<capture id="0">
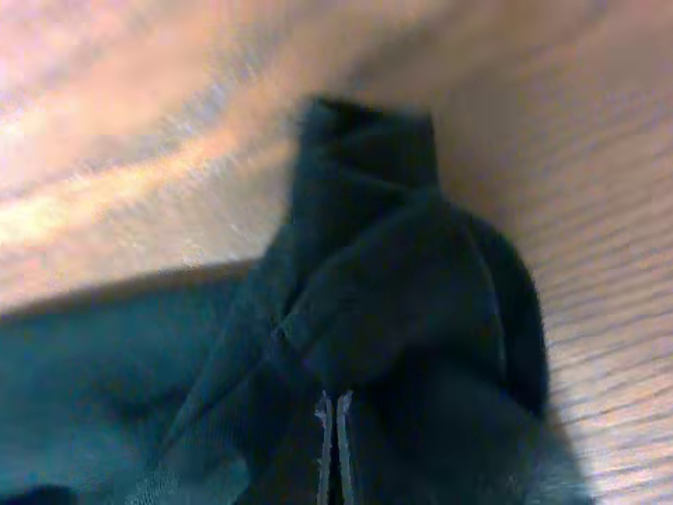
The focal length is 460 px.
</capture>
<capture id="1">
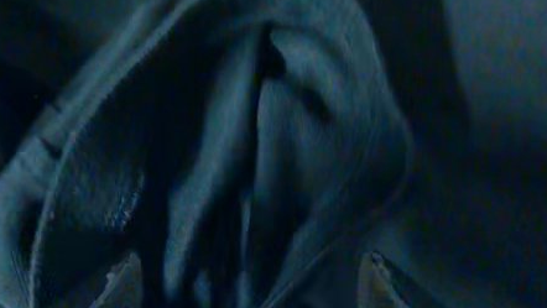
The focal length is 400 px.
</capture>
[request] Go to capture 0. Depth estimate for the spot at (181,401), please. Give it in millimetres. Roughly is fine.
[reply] It's roughly 145 millimetres from the lens.
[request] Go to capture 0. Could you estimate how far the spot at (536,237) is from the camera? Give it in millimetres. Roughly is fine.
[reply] 121 millimetres, roughly.
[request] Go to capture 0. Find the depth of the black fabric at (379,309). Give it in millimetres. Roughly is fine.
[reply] Estimated at 129 millimetres.
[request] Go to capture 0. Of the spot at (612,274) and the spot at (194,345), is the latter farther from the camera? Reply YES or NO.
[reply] YES
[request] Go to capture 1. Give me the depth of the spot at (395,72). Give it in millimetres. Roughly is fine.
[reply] Roughly 130 millimetres.
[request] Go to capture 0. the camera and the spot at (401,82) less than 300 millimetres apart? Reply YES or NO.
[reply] YES
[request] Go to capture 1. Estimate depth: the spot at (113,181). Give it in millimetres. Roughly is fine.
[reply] 110 millimetres from the camera.
